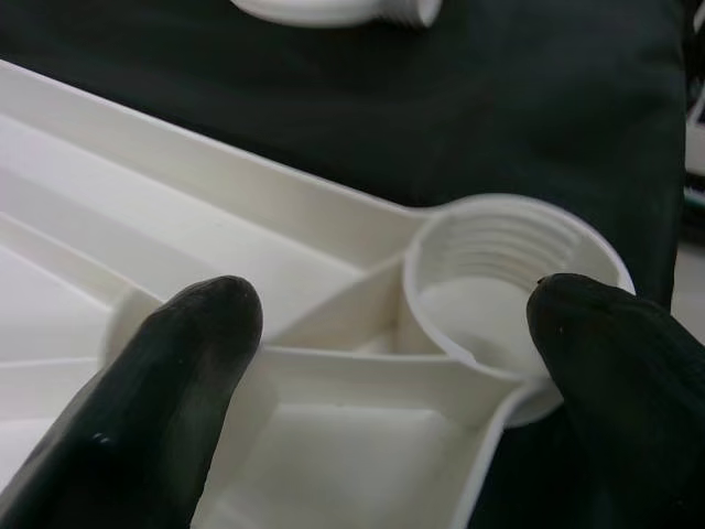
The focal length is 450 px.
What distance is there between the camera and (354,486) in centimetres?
12.4

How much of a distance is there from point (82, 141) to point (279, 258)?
124 millimetres

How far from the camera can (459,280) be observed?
0.474 ft

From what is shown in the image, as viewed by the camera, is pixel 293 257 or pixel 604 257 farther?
pixel 293 257

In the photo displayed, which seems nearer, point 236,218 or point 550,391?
point 550,391

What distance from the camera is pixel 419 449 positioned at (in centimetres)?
12.0

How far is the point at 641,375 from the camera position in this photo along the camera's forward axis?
0.215 ft

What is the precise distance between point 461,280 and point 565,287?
0.181ft

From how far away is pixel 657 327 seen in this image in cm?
6.8

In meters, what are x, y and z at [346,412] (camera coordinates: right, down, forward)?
(-0.003, 0.043, 0.128)

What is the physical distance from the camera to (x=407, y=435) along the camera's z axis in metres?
0.123

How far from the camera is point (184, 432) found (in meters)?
0.065

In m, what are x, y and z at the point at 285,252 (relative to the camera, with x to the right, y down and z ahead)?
(-0.027, -0.003, 0.171)

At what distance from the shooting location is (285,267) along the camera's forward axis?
16.7 cm

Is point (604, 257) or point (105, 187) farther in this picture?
point (105, 187)

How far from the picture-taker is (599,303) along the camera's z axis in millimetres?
79

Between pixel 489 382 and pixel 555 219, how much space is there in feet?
0.150

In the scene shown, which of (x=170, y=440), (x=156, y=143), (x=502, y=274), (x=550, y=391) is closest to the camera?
(x=170, y=440)

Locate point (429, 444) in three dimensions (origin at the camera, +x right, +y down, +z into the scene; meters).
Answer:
(0.019, 0.049, 0.118)

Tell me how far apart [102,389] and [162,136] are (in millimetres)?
147

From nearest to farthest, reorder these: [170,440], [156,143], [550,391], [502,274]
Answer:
1. [170,440]
2. [550,391]
3. [502,274]
4. [156,143]

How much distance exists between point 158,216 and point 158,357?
14.1 cm
